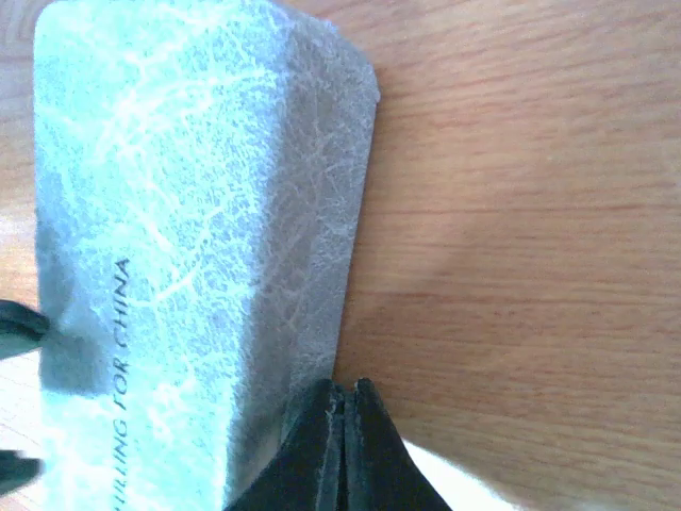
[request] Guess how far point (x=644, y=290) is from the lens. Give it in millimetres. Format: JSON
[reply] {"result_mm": 67}
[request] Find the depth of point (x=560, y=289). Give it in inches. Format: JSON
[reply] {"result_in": 2.9}
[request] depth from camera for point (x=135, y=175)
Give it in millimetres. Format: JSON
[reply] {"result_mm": 71}
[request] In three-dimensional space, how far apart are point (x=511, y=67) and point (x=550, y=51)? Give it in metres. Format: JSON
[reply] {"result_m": 0.006}
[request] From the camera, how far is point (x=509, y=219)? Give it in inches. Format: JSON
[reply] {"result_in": 3.0}
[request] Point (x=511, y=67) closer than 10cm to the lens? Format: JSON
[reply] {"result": true}
